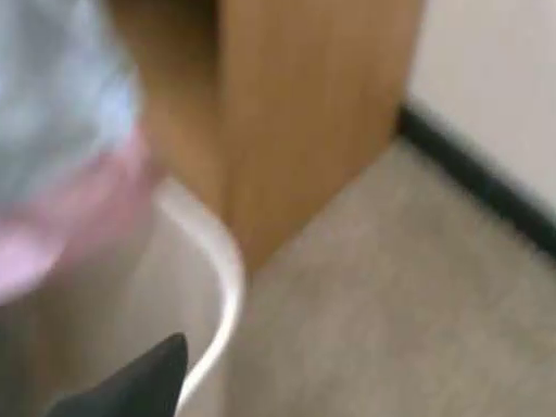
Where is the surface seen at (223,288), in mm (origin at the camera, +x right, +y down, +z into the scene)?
(-25, 28, 253)

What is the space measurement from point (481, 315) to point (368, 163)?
22.5 cm

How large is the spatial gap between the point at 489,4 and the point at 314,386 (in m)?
0.386

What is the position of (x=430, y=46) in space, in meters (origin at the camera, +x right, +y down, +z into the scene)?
(0.199, -0.158, 0.685)

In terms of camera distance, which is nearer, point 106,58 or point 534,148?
point 106,58

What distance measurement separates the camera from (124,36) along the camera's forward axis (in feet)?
2.373

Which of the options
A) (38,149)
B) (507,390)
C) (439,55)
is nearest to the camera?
(38,149)

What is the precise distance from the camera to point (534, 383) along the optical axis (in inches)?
21.65

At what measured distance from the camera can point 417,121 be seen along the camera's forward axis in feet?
2.422

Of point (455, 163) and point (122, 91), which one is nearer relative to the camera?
point (122, 91)

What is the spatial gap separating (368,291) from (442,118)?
0.732 feet

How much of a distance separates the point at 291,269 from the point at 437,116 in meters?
0.266

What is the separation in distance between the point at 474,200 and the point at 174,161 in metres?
0.394

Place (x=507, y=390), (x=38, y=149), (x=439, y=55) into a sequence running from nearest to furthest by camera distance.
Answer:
(x=38, y=149) → (x=507, y=390) → (x=439, y=55)

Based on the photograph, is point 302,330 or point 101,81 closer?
point 101,81

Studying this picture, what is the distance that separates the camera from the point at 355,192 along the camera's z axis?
2.320 feet

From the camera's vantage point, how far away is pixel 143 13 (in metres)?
0.758

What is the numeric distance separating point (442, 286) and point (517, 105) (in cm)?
18.9

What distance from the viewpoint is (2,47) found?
26.0 centimetres

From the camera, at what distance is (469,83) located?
65.9 centimetres

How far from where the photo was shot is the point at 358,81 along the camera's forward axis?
618 millimetres

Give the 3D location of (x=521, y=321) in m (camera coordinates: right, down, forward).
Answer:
(0.294, 0.101, 0.598)

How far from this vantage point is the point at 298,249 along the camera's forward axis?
64.3 centimetres
